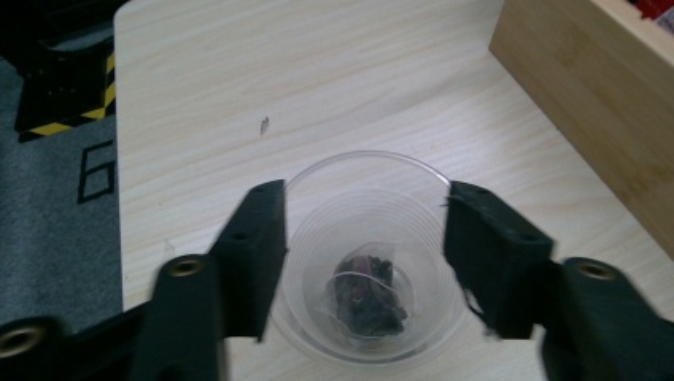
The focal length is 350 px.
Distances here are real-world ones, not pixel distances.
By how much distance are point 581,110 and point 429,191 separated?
0.327 ft

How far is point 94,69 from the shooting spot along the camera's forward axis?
1.232 m

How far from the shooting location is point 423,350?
0.563 feet

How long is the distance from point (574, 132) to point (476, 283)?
181 millimetres

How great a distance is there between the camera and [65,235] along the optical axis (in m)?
0.957

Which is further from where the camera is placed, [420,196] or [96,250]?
[96,250]

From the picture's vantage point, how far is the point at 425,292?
0.183 m

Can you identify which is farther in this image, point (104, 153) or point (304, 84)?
point (104, 153)

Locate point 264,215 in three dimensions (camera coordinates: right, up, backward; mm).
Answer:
(-17, -6, -85)

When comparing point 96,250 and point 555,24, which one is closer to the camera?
point 555,24

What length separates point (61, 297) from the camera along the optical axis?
2.857ft

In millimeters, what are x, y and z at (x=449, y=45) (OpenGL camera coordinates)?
(90, 115, -271)

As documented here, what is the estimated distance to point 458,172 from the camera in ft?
0.717

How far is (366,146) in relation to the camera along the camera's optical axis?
0.235 m

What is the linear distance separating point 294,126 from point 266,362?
0.154 metres

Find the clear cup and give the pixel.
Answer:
[366, 256]

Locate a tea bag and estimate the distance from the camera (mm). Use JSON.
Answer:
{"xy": [363, 296], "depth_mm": 174}

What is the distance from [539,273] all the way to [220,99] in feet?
0.841

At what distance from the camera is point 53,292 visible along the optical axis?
2.887 ft
